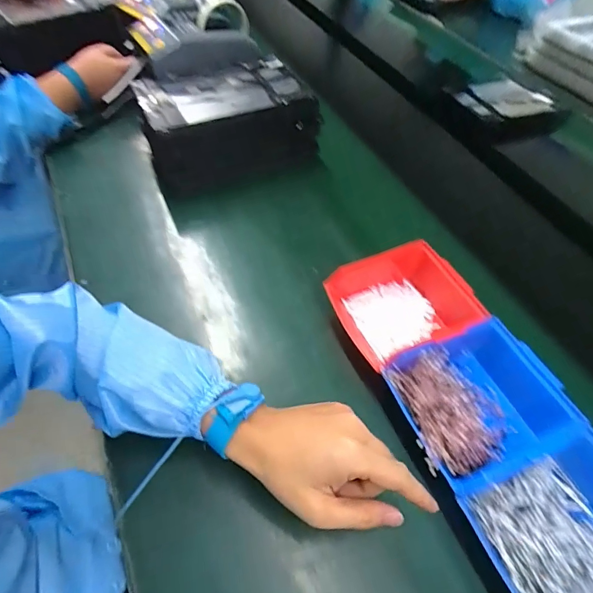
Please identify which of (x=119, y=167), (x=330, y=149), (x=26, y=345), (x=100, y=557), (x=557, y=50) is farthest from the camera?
(x=557, y=50)

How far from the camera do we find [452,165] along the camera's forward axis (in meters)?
0.845

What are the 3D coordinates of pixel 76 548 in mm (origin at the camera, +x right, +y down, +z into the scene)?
(-234, 267, 407)

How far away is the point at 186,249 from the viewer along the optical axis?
50.3 cm

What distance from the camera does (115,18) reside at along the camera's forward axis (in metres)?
0.671

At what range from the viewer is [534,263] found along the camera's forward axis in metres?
0.760

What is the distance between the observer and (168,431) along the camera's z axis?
0.314 metres

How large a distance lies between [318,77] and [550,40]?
0.561 meters

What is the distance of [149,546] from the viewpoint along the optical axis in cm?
31.6

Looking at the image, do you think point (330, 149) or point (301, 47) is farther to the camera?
point (301, 47)

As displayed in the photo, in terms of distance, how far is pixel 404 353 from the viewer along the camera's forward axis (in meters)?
0.387

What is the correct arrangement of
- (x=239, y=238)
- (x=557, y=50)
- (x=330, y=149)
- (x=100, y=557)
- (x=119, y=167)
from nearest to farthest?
(x=100, y=557) → (x=239, y=238) → (x=119, y=167) → (x=330, y=149) → (x=557, y=50)

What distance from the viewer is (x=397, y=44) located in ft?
4.597

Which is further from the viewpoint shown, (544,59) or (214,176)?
(544,59)

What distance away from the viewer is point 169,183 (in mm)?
602

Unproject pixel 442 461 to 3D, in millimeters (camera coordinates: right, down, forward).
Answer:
(125, 142, 340)

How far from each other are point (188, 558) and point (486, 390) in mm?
325

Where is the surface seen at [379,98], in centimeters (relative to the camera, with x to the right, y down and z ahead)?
(19.4, -46.7, 91.1)

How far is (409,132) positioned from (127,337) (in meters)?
0.784

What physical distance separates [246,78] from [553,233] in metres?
0.616

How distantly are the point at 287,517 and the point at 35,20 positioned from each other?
0.880m

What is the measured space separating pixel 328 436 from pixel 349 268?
0.208m

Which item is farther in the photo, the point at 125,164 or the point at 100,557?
the point at 125,164
